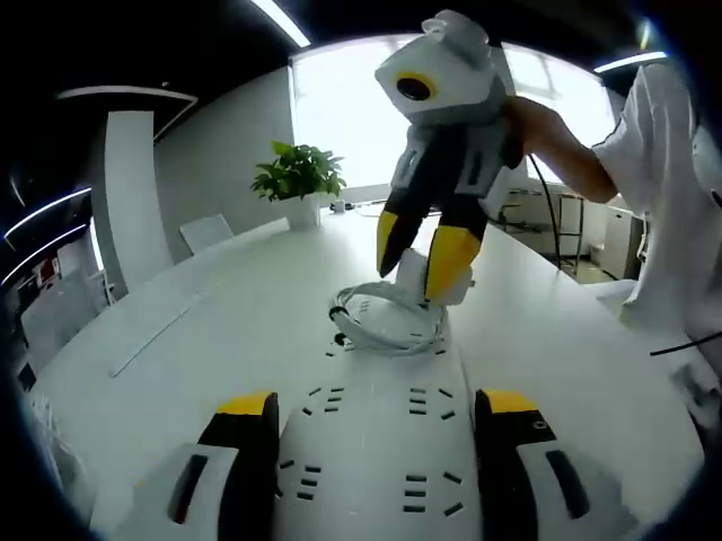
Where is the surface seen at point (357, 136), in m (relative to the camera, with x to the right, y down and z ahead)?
(-0.153, -1.423, 1.985)

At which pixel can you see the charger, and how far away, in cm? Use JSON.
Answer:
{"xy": [454, 292], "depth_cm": 15.2}

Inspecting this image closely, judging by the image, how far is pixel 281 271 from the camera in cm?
40.6

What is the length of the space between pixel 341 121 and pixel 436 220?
1961mm

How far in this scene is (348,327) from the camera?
0.14 m

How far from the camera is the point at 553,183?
5.228ft

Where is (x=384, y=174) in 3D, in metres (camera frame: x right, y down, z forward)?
(0.107, -1.054, 2.113)

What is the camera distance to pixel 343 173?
212.6 centimetres

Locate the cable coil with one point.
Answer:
[389, 316]

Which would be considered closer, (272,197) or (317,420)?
(317,420)

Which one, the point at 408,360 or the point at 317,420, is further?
the point at 408,360

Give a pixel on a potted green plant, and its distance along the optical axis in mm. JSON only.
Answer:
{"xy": [299, 174], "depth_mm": 745}

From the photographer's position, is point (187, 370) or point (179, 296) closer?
point (187, 370)

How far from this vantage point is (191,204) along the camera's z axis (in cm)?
222.4

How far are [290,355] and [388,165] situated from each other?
2.25 m

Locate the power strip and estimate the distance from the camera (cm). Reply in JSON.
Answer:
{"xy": [372, 440], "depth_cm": 7.9}

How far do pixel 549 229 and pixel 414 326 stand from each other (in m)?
2.39

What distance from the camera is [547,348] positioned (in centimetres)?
14.3

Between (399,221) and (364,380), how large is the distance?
11.4cm

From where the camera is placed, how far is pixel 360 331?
0.14 metres

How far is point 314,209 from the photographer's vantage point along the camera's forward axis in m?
0.82
